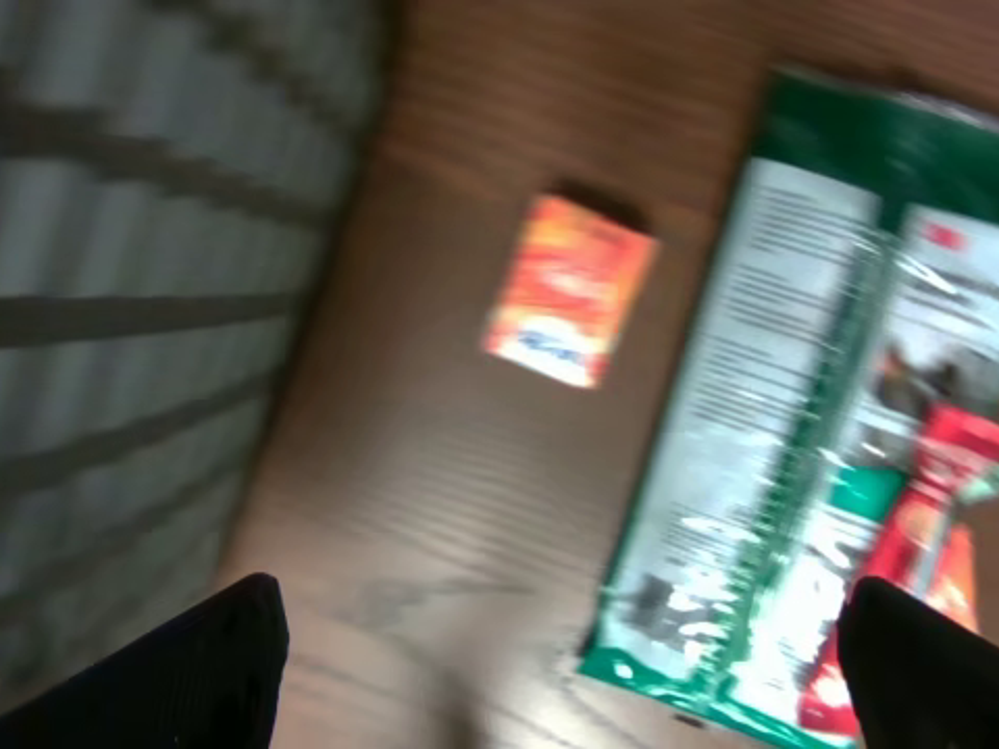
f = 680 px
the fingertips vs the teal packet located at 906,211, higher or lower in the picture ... lower
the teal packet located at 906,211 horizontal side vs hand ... right
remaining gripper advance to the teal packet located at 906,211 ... 22 centimeters
